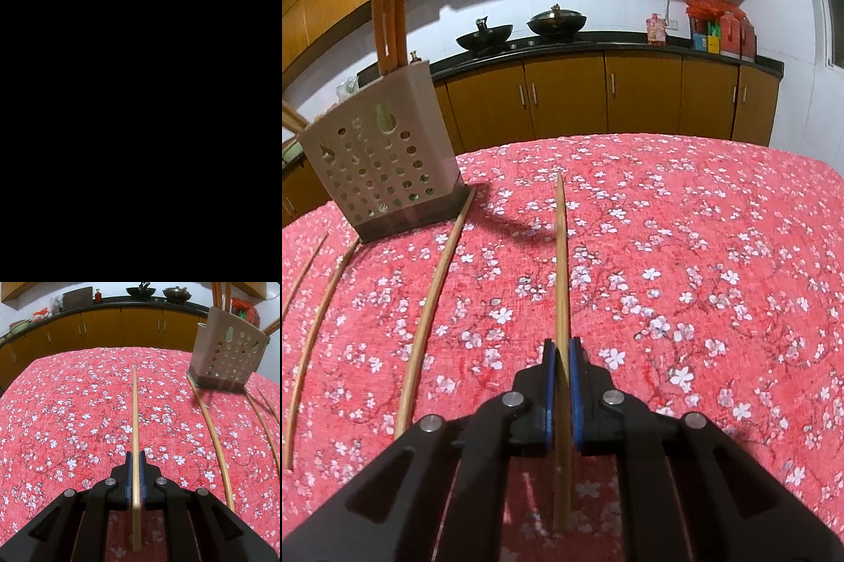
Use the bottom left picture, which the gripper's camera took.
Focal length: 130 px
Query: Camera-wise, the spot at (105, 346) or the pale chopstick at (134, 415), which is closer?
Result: The pale chopstick at (134, 415) is closer to the camera.
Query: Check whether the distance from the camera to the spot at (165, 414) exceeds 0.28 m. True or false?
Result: False
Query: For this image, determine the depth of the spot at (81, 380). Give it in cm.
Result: 21.2 cm.
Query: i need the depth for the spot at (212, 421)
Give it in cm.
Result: About 16.4 cm from the camera.
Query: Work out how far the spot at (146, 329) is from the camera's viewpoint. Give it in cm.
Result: I'd estimate 103.2 cm.
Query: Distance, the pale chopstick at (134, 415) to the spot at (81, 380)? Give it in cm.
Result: Best guess: 13.0 cm.
